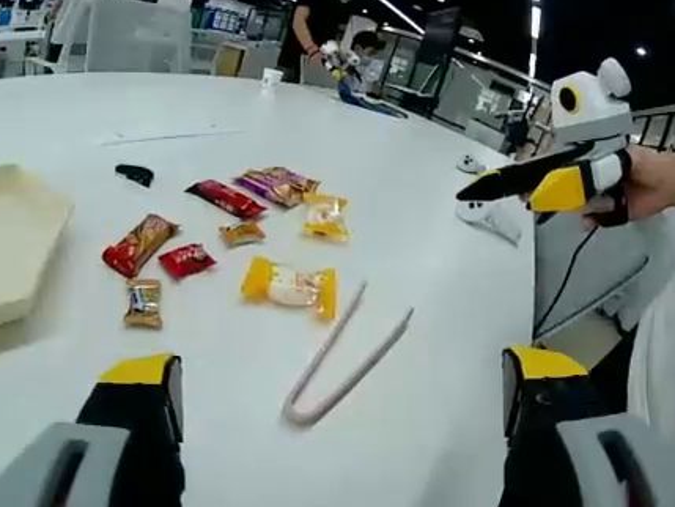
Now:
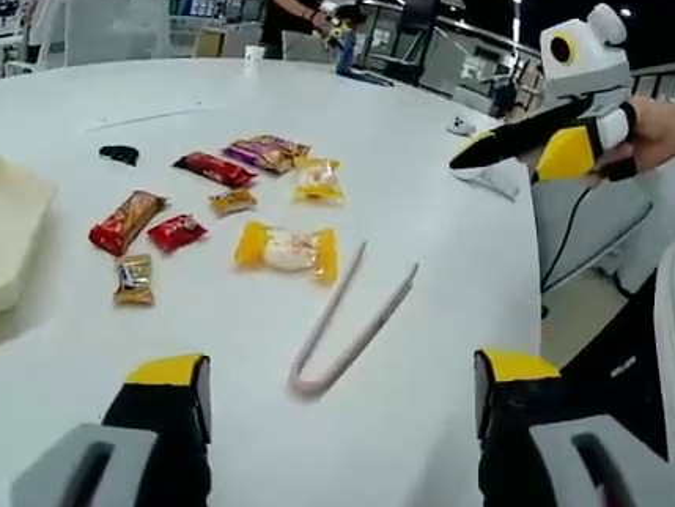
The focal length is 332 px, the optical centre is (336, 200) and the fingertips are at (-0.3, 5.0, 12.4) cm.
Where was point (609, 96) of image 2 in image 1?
[608, 143]
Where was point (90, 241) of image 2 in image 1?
[103, 261]
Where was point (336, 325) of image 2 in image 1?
[332, 361]
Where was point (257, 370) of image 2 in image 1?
[254, 399]
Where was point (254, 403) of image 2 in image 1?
[249, 429]
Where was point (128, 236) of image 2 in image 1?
[140, 260]
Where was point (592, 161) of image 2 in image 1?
[583, 201]
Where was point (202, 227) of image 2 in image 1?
[211, 258]
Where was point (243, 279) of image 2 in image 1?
[247, 312]
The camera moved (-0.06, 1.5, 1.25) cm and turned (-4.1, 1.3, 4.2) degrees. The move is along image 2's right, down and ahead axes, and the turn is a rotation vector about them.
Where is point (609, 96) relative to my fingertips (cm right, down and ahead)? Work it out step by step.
Match in image 1: (608, 143)
Lens distortion: too large to triangulate
Depth by eye ~ 18.2 cm
Right of the camera ~ 21.2 cm
Down from the camera ~ -8.0 cm
Offset = (right, down, depth) - fingertips = (21.2, -8.0, 18.2) - (-0.3, 5.0, 12.4) = (21.5, -13.0, 5.8) cm
Between the fingers? no
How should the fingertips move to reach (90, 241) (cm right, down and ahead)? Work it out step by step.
Match in image 1: (103, 261)
Lens distortion: too large to triangulate
Depth by eye ~ 19.4 cm
Right of the camera ~ -18.1 cm
Down from the camera ~ 3.0 cm
Offset = (right, down, depth) - fingertips = (-18.1, 3.0, 19.4) - (-0.3, 5.0, 12.4) = (-17.8, -2.0, 7.0) cm
Between the fingers? no
